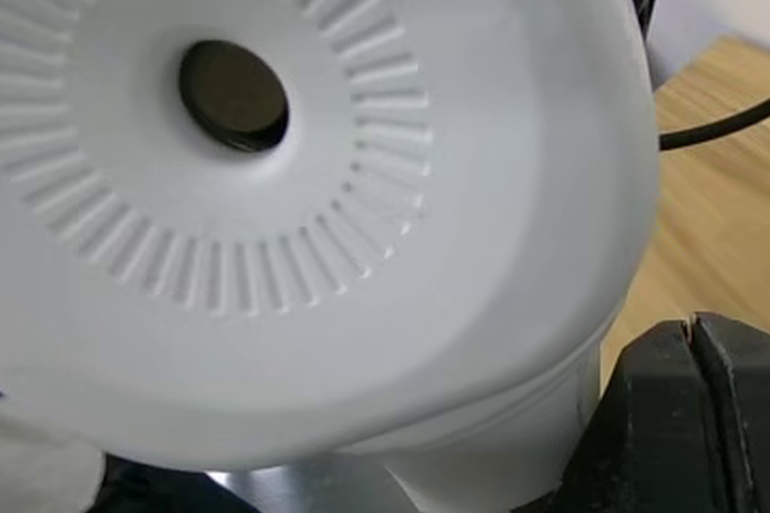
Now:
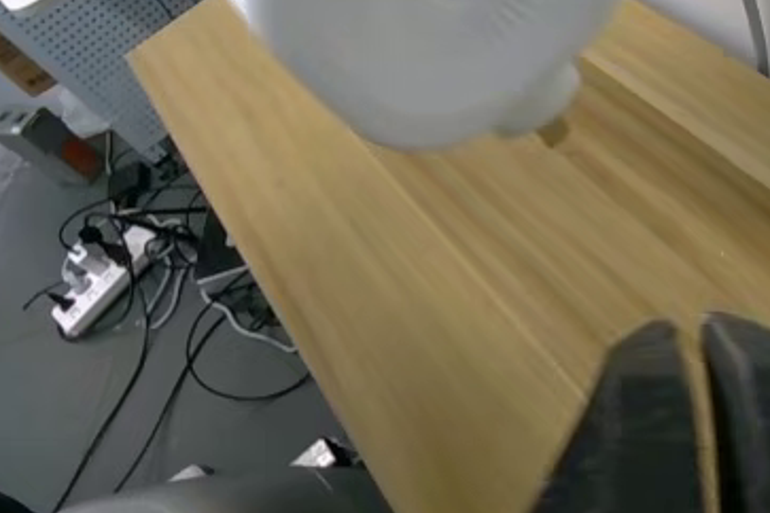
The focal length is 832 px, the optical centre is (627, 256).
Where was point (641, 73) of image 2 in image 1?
out of view
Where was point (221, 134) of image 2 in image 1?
hidden
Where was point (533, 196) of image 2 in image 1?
out of view
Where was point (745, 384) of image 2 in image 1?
on the gripper
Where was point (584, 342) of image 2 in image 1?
out of view
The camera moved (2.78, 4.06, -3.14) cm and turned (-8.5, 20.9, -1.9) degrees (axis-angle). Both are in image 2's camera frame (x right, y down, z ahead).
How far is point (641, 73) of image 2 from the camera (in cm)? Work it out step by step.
In image 1: out of view, so can't triangulate
Depth by eye ≈ 47.9 cm
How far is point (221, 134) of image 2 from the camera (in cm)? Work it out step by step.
In image 1: hidden, so can't triangulate
Depth by eye ≈ 55.4 cm
